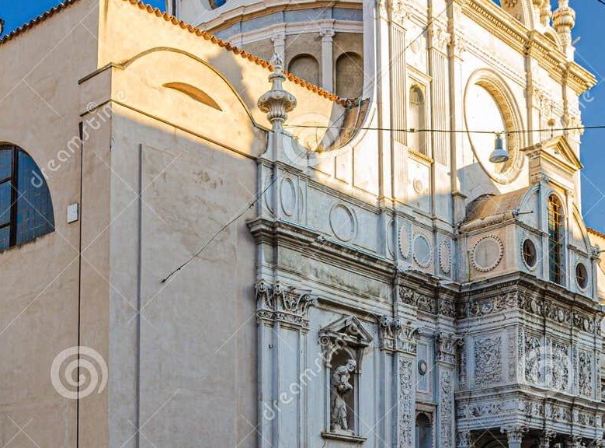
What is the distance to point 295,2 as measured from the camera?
30.1 m

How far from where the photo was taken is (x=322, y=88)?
29.0 metres

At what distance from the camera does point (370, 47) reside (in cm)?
2562

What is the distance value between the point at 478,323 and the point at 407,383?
2593 millimetres

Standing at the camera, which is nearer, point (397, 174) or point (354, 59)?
point (397, 174)

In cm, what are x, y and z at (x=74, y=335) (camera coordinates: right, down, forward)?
(-367, 180, 1929)

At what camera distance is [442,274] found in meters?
26.2

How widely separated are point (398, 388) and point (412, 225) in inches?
140

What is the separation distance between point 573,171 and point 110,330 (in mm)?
16222

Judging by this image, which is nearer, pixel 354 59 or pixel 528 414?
pixel 528 414

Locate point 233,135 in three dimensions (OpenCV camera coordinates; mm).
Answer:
(-1234, -1570, 21623)

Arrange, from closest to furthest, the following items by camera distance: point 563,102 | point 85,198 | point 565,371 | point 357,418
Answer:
1. point 85,198
2. point 357,418
3. point 565,371
4. point 563,102

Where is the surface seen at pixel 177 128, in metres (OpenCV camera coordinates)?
(-2.12, -1.61, 20.51)

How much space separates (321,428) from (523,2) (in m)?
14.2

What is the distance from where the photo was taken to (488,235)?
2642cm

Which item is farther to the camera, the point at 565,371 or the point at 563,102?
the point at 563,102

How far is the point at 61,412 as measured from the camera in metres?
19.2

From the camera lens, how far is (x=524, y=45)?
3104cm

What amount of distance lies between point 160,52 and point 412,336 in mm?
8076

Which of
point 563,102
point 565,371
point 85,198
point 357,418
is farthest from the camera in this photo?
point 563,102

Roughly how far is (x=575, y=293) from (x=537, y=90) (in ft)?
19.4

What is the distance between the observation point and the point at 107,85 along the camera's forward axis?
19.6 meters

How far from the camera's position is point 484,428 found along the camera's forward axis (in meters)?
25.4
